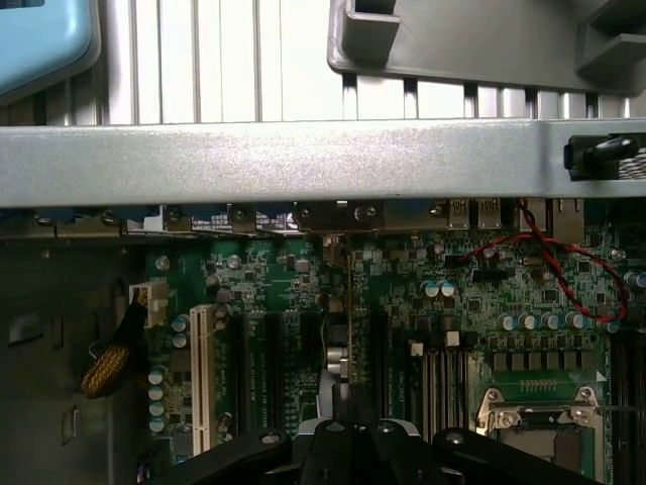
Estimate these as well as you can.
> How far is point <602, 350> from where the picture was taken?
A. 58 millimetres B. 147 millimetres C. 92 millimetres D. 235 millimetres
D. 235 millimetres
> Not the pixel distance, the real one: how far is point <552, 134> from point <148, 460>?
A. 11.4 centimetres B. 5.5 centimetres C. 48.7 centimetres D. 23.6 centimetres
D. 23.6 centimetres
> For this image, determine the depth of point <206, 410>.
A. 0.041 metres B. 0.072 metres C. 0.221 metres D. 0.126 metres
C. 0.221 metres
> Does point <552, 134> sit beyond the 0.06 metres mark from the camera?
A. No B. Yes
B. Yes
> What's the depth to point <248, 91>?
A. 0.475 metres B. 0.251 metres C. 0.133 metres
B. 0.251 metres
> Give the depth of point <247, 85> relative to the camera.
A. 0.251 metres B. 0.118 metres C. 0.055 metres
A. 0.251 metres
